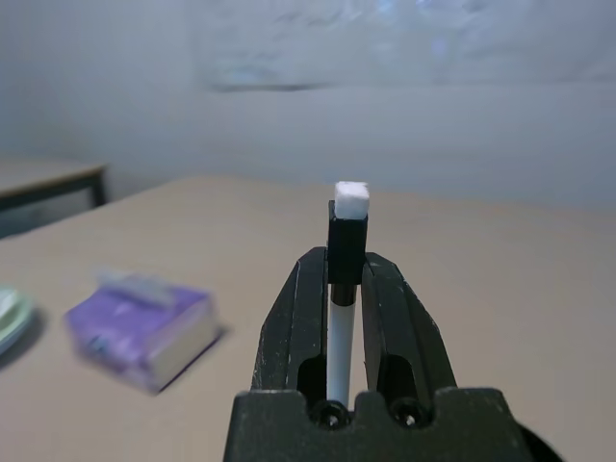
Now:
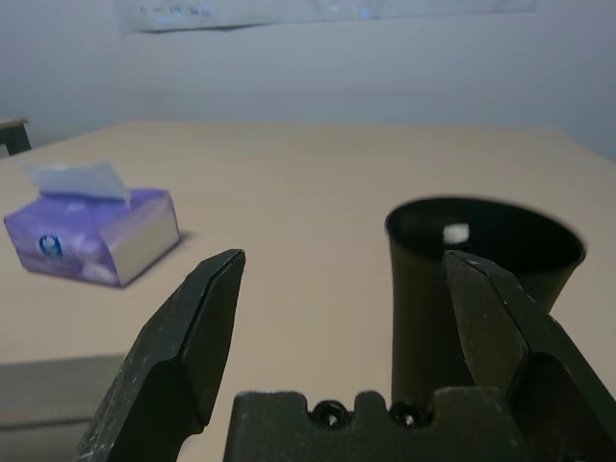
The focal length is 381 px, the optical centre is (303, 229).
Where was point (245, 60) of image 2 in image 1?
[310, 116]
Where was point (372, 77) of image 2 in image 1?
[435, 139]
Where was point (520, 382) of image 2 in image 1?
on the gripper
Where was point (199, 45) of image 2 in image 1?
[268, 101]
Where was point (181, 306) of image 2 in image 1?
on the gripper
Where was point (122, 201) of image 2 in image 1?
[167, 309]
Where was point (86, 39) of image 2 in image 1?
[169, 91]
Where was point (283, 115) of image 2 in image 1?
[342, 169]
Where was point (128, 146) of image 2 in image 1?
[190, 205]
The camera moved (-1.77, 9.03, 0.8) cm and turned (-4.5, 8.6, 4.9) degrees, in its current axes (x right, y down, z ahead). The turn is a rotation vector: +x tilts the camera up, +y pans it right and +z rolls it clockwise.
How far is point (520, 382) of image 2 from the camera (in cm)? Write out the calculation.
Same point in image 1: it moves with the camera, so can't triangulate
Depth ≈ 7.9 cm
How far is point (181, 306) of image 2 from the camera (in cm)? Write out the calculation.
Same point in image 1: it moves with the camera, so can't triangulate
Depth ≈ 8.9 cm
